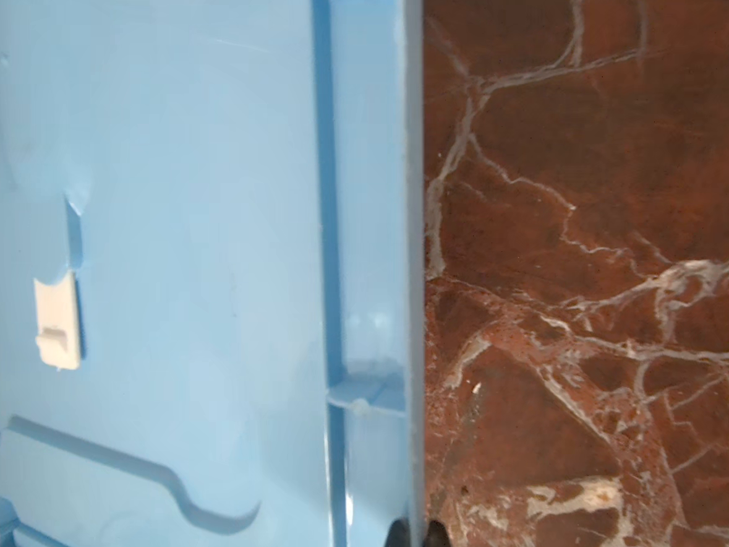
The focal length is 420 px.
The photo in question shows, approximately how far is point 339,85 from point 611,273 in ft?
0.528

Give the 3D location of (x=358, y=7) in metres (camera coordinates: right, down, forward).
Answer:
(-0.001, -0.051, 0.091)

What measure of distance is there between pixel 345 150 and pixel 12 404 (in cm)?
17.1

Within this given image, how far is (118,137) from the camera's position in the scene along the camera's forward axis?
134 millimetres

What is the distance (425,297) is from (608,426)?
4.48 inches

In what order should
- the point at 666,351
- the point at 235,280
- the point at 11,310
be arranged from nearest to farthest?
the point at 235,280 < the point at 11,310 < the point at 666,351

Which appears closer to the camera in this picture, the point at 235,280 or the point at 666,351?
the point at 235,280

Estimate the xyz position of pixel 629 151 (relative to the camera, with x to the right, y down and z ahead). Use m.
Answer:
(0.123, -0.053, 0.184)

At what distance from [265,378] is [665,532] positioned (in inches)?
9.10

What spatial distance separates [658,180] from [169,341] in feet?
0.695

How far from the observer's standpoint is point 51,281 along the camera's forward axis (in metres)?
0.154

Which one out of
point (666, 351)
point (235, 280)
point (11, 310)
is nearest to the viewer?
point (235, 280)

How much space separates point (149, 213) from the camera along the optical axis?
0.427 ft

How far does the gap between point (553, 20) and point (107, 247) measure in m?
0.193

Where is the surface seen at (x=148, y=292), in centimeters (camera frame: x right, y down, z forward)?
(-6.4, 0.6, 13.3)

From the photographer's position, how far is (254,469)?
0.395ft

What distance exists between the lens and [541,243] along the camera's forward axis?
190mm

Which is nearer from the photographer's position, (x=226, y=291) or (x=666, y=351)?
(x=226, y=291)

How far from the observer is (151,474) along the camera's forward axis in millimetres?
140

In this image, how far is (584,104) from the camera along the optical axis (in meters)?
0.183

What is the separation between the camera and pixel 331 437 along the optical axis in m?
0.104

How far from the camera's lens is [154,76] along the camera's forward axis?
12.4cm

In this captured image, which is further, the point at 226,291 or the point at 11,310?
the point at 11,310
